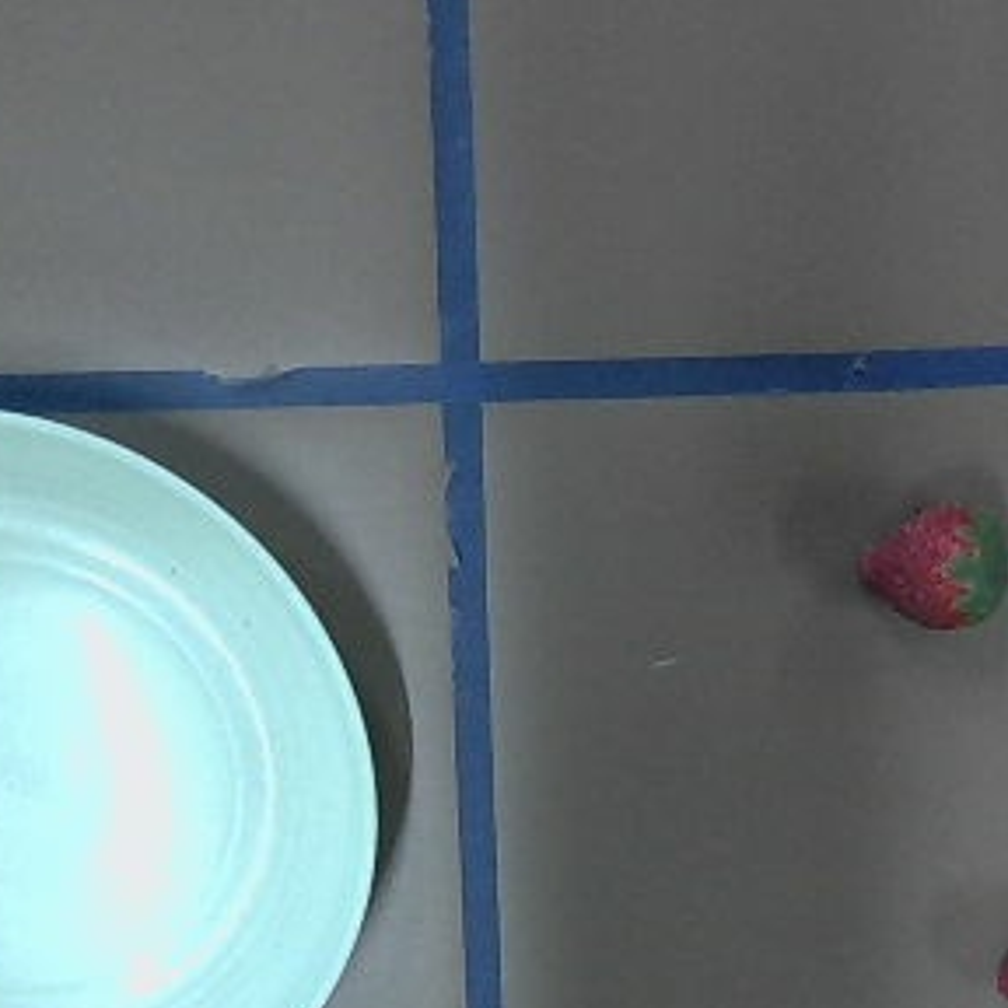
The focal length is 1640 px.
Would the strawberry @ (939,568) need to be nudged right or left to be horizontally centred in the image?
Left.
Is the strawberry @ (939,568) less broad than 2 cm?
Nope.
